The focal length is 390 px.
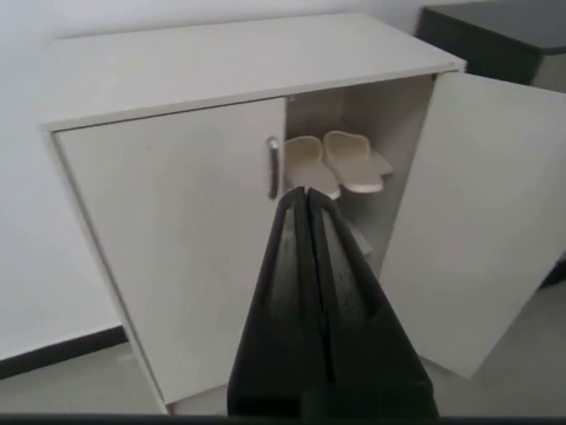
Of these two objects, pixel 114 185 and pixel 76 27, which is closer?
pixel 114 185

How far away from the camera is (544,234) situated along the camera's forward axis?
563 mm

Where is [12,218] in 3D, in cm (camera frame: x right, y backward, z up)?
(-49.3, -69.1, -1.2)

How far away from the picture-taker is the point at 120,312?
0.524m

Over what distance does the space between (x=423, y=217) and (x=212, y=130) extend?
39.9cm

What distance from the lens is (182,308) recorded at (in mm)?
582

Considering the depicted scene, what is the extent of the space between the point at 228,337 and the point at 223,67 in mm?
454

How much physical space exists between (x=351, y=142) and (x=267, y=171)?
24.4 cm

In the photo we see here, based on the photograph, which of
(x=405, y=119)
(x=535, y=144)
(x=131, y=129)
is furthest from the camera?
(x=405, y=119)

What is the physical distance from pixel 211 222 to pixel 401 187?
345mm

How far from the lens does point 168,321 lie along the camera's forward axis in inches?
23.08

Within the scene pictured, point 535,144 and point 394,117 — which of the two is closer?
point 535,144

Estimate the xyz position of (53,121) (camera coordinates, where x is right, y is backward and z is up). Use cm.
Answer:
(-20.8, -34.6, 8.3)

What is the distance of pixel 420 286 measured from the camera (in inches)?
29.09

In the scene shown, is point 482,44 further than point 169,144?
Yes

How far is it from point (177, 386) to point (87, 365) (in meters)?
0.379

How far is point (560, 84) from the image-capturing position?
1.973 feet

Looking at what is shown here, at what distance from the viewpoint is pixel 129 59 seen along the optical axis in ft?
1.571

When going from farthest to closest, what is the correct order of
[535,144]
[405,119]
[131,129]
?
1. [405,119]
2. [535,144]
3. [131,129]

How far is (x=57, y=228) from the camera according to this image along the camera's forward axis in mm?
734

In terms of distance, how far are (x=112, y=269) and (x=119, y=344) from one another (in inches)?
24.12

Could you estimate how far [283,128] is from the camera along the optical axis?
0.454 m

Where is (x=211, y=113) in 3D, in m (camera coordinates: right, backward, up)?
(-0.076, -0.409, 0.104)
